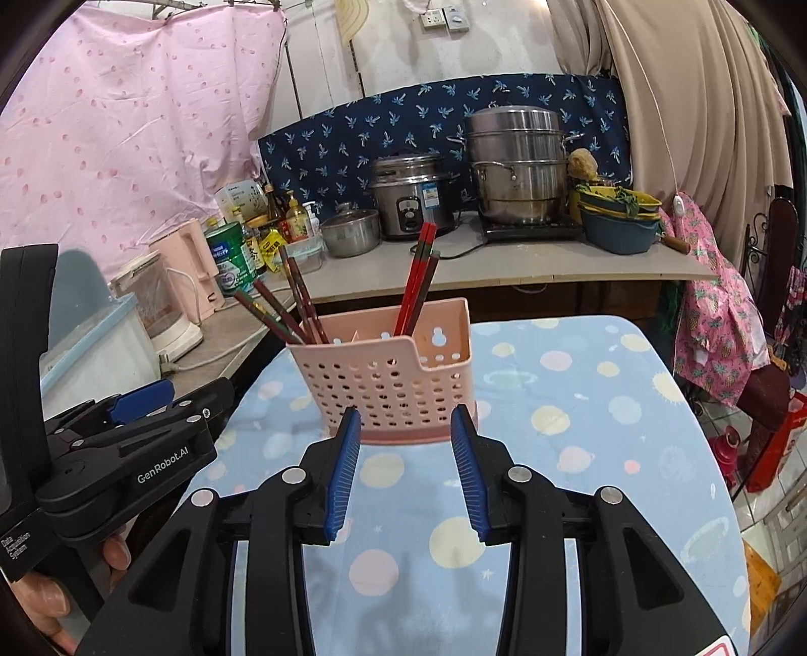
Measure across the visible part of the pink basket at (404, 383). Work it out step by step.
Real span ≈ 15.8 cm
Edge pixels: (375, 309), (392, 443)
Span in pixels = sqrt((392 - 375)^2 + (443 - 309)^2) = 135 px
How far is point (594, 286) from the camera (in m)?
0.701
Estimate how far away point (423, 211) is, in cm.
85.4
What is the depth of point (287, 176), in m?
1.119
